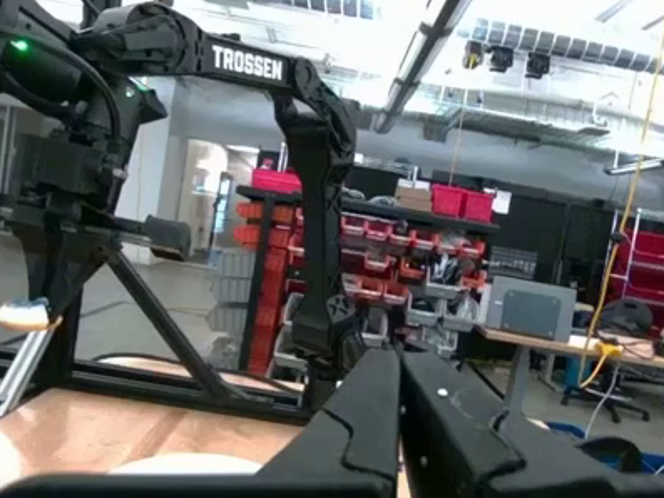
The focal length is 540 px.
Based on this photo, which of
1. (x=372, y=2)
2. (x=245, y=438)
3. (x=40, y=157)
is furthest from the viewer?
(x=372, y=2)

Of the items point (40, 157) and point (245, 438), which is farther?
point (245, 438)

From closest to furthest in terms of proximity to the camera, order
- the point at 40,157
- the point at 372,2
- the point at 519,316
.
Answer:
the point at 40,157, the point at 519,316, the point at 372,2

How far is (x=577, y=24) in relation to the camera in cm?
362.4

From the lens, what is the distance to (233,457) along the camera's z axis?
1.811 ft

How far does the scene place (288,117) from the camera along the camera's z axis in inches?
25.30

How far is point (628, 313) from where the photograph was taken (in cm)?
291.6

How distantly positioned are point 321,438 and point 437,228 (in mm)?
2314

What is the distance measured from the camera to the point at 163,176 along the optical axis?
14.831 feet

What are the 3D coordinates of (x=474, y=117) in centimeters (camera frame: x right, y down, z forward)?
(123.4, -113.5, 469.7)

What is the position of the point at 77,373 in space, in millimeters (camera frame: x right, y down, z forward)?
(-345, 169, 733)

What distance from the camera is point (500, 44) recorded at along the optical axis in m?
3.821

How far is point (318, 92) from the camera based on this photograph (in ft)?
2.027

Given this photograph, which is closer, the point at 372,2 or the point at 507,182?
the point at 372,2

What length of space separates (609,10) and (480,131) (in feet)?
4.708

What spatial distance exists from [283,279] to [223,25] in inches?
101.53

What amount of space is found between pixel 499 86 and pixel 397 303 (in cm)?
282.6

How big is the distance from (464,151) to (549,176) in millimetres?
776

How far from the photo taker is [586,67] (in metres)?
4.104

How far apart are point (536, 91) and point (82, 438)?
4.387 meters

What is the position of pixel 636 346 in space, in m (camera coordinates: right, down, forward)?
(1.326, 0.426, 2.298)

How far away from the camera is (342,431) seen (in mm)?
67
